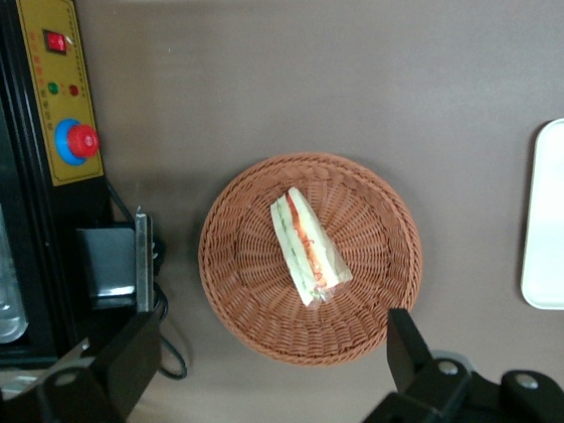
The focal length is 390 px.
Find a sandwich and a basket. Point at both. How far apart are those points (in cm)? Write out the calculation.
Sandwich: pixel (306, 247), depth ~ 46.5 cm
Basket: pixel (377, 202), depth ~ 51.3 cm
Gap in the image plane ~ 10.4 cm
Depth gap = 51.3 - 46.5 = 4.8 cm
Straight-line distance = sqrt(gap in the image plane**2 + depth gap**2) = sqrt(10.4**2 + 4.8**2) = 11.5 cm
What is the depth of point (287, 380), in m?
0.604
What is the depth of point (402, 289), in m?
0.513
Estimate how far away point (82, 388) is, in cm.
9.4
